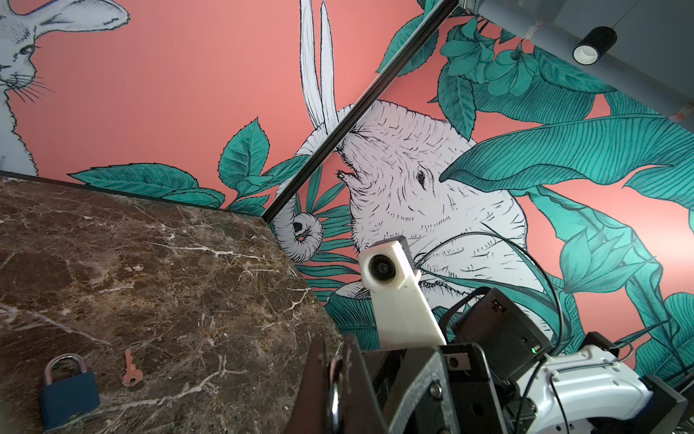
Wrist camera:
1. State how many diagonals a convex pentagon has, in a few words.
Five diagonals
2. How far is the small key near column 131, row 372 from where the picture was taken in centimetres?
29.6 cm
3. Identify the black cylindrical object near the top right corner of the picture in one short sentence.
It is a ceiling spotlight.
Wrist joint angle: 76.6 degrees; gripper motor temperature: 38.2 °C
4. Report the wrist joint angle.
76.6 degrees
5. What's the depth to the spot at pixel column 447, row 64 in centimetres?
77.8 cm
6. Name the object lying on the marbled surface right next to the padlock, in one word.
Key
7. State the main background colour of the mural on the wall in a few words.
Coral pink
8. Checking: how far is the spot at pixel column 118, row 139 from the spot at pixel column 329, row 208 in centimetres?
57.3 cm
